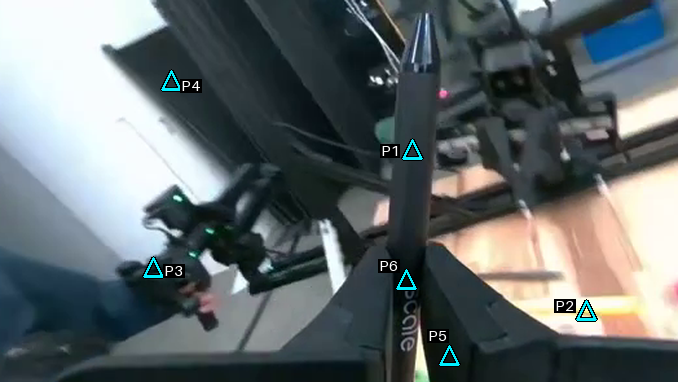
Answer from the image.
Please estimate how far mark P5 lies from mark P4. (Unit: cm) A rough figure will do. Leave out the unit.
314

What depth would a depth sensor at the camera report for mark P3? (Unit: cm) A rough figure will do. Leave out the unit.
69

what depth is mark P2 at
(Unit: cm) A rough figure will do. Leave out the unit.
43

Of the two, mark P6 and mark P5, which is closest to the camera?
mark P5

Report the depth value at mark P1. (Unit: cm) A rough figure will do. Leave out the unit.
9

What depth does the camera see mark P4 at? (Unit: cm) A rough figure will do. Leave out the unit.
288

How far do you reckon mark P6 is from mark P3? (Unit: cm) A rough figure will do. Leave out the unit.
68

